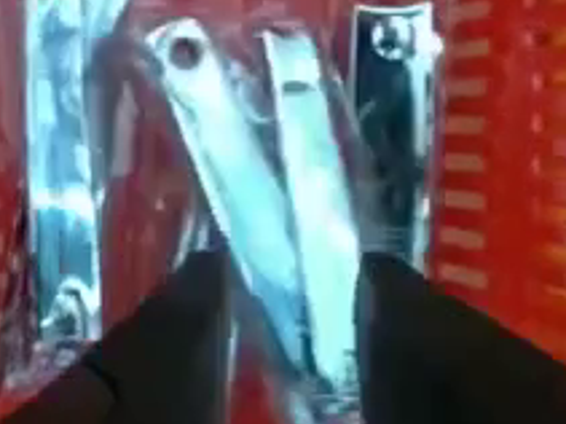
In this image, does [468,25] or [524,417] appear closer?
[524,417]

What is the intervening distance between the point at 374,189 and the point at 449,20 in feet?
0.118

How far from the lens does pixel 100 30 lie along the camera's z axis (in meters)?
0.145

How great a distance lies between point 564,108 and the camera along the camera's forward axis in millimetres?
145

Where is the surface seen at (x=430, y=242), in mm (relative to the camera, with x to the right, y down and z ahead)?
(27, 5, 166)

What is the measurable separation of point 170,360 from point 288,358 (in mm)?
81

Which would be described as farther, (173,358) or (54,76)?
(54,76)

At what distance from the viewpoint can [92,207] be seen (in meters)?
0.144

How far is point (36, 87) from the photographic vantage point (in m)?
0.140

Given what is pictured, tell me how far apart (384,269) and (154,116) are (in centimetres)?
6.4

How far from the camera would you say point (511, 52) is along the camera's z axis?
0.510 feet

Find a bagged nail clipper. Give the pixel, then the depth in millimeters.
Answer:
[296, 256], 154 millimeters

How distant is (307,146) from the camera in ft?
0.503

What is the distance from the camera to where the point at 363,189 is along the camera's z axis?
0.158 meters

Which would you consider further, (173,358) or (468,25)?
(468,25)

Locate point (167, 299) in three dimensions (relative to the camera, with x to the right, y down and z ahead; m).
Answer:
(-0.012, 0.009, 0.090)

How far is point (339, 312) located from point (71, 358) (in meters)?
0.047

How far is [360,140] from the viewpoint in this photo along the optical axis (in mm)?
158
